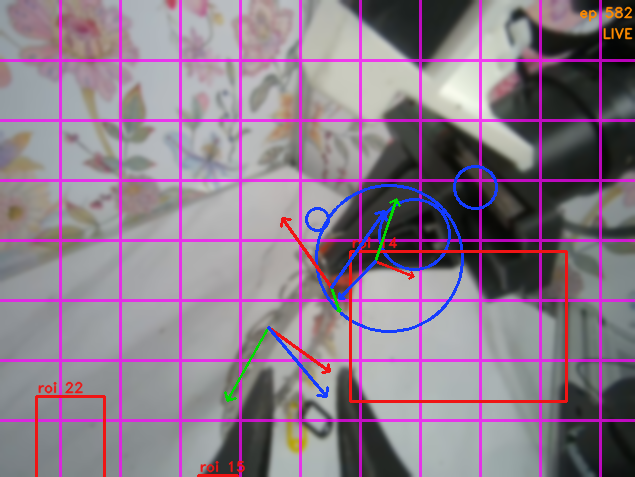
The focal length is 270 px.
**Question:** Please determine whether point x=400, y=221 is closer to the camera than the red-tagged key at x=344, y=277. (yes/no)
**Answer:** Yes

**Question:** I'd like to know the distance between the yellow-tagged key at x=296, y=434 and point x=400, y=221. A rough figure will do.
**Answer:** 30cm

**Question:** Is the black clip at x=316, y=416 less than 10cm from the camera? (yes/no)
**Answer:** No

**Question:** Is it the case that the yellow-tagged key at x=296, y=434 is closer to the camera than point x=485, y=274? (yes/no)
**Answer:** No

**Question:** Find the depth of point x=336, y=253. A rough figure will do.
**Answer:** 16cm

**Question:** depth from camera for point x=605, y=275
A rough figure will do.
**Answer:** 53cm

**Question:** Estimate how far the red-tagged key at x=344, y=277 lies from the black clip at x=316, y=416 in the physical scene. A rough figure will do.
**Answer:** 24cm

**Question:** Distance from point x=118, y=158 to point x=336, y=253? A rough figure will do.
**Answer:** 54cm

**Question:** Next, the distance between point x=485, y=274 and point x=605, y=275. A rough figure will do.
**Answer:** 61cm

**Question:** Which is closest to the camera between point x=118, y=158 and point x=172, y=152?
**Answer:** Point x=118, y=158

